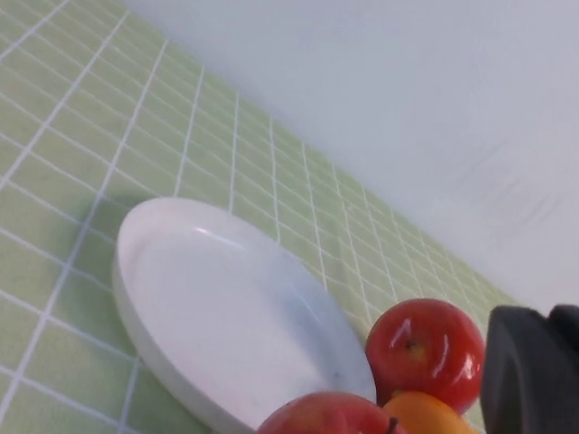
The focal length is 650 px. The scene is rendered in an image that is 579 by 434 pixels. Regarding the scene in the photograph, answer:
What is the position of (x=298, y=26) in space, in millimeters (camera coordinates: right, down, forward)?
(10, -212, 725)

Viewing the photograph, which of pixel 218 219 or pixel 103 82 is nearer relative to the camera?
pixel 218 219

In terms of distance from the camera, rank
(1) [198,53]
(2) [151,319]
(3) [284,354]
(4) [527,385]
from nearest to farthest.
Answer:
(4) [527,385]
(2) [151,319]
(3) [284,354]
(1) [198,53]

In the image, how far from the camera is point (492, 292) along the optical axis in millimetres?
860

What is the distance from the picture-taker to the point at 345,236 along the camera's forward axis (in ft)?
2.118

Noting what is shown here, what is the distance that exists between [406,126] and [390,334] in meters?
0.403

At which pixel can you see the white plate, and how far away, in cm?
(220, 315), 39.2 cm

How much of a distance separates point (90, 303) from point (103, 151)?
0.506 feet

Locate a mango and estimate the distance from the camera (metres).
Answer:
[435,430], 0.360 metres

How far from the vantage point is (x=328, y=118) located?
78.0 cm

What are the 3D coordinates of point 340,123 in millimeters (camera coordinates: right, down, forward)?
(62, -113, 784)

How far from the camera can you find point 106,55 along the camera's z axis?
0.583 m

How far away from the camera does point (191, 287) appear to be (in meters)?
0.394

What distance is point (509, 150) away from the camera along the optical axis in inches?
31.61

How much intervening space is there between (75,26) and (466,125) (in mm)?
454

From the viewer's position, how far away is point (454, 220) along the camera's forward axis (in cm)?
85.4

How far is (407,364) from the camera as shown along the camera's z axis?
415mm

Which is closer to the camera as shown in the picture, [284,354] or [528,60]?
[284,354]
